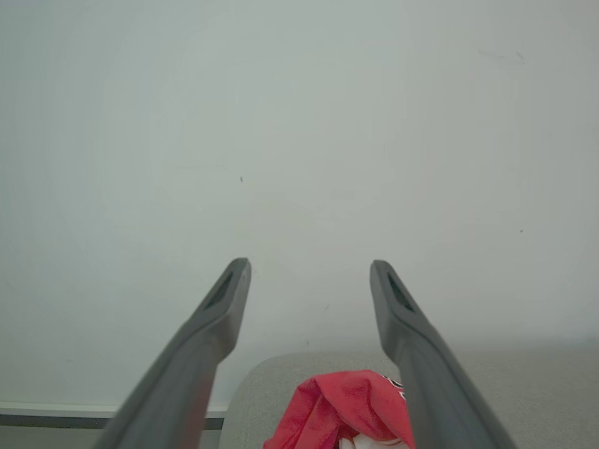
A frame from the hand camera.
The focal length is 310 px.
Question: Is point (40, 280) further back in the scene than point (578, 67)?
(1) No (2) Yes
Answer: (2) Yes

Question: Is point (227, 222) further back in the scene than point (185, 350)?
(1) Yes (2) No
Answer: (1) Yes

Question: how far point (40, 280) from point (15, 289)
(1) 6 cm (2) 3 cm
Answer: (1) 6 cm

Question: i need the depth for point (167, 204)
(1) 53 cm (2) 114 cm (3) 25 cm (4) 12 cm
Answer: (1) 53 cm

Question: What's the depth to point (90, 256)?
(1) 28 cm (2) 110 cm (3) 56 cm
Answer: (3) 56 cm

